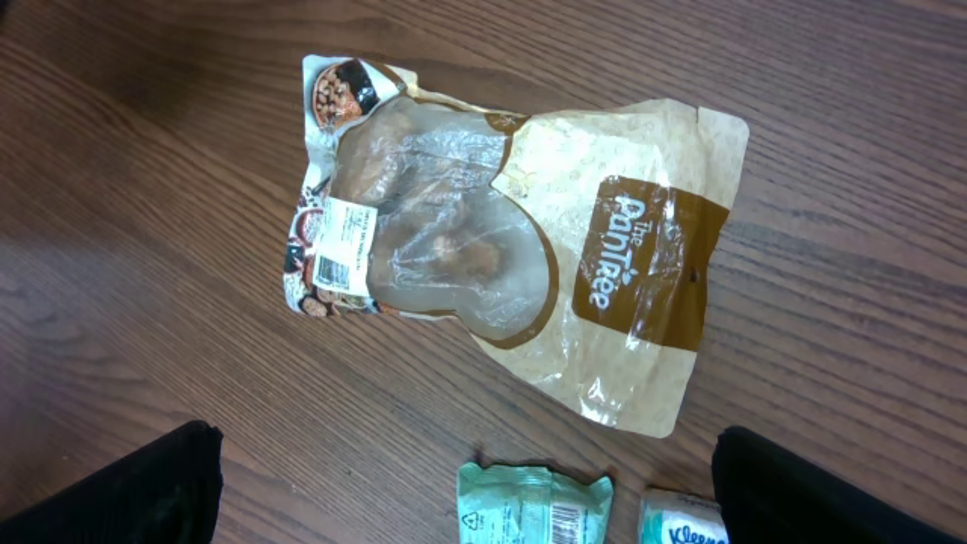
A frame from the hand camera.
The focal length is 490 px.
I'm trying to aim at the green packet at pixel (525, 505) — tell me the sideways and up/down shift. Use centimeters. right 2.3 centimetres; down 14.0 centimetres
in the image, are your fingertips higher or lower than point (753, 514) higher
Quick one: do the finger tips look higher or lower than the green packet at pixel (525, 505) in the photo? higher
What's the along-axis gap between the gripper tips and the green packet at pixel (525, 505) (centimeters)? 10.4 centimetres
